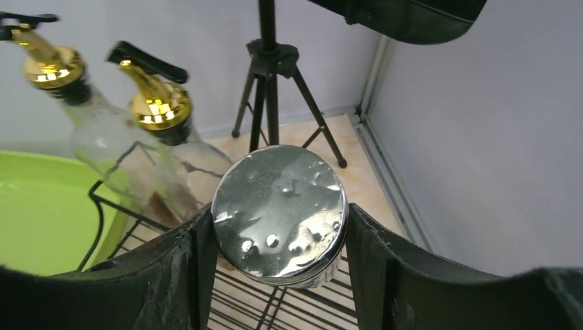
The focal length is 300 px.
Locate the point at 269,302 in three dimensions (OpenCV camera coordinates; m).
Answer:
(-0.036, 0.217, 0.475)

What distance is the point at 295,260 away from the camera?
115 mm

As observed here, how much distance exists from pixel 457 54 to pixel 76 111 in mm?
456

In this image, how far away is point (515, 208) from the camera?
0.375 meters

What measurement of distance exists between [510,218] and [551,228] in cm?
5.3

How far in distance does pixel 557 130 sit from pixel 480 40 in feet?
0.474

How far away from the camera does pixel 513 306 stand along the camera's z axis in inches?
1.66

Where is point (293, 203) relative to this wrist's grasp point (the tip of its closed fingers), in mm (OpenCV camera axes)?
(5, -5, -24)

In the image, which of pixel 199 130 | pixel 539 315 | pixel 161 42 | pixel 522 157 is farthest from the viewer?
pixel 199 130

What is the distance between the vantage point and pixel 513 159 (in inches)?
14.23

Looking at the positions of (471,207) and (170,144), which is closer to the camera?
(170,144)

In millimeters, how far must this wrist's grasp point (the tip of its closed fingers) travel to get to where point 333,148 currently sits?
426

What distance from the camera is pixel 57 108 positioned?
55.6 cm

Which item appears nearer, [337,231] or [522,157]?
[337,231]

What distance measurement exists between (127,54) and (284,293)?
17.20 inches

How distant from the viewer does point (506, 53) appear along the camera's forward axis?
340mm

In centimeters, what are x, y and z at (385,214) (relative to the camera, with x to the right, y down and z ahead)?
(18.1, 9.3, 57.5)

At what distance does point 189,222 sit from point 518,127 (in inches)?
15.39

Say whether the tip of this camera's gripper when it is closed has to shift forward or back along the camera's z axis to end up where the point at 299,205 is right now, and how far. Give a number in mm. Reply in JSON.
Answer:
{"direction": "back", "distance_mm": 24}

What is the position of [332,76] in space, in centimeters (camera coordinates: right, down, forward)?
(9.0, -20.1, 66.0)

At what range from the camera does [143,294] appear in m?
0.065

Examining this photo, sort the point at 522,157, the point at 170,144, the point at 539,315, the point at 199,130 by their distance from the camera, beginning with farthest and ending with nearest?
the point at 199,130
the point at 522,157
the point at 170,144
the point at 539,315

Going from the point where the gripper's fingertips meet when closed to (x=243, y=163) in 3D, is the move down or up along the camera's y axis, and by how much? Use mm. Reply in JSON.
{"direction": "up", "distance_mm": 22}

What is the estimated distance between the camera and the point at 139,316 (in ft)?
0.209

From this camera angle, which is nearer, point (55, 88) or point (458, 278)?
point (458, 278)

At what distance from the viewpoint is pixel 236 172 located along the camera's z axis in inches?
5.25

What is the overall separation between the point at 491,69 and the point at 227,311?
0.512 m
